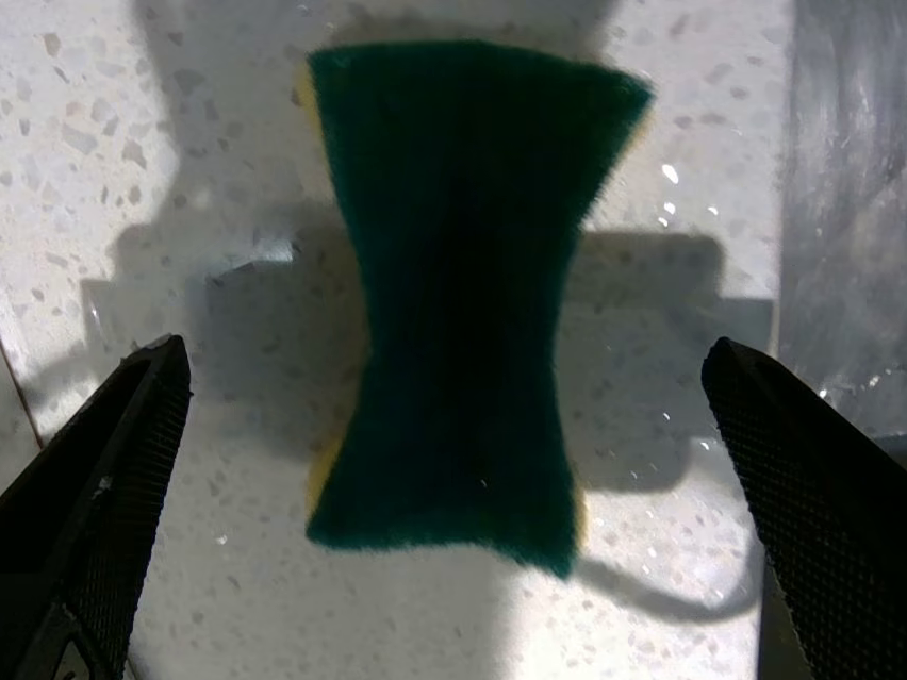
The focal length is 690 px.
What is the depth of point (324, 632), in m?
0.205
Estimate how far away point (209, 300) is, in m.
0.162
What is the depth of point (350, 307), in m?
0.161
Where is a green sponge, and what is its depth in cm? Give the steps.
Position in the image: (477, 129)
Endpoints: (421, 543), (484, 43)
Apparent size = √((484 - 421)² + (543 - 43)²) = 504 px
True size ≈ 10.1 cm
Distance = focal length × true size / apparent size = 690 × 10.1 / 504 = 13.8 cm
